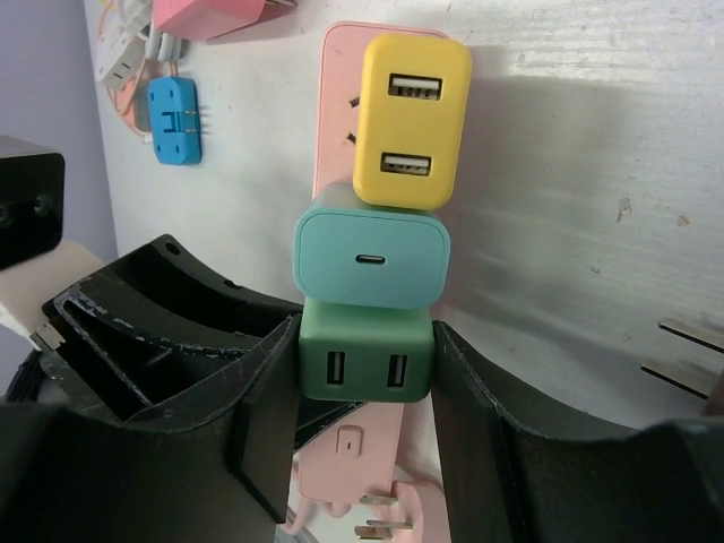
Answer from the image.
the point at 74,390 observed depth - 15.7 cm.
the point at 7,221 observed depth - 15.4 cm.
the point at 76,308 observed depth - 15.1 cm.
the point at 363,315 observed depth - 13.0 cm.
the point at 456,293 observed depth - 18.1 cm.
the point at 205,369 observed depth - 16.4 cm.
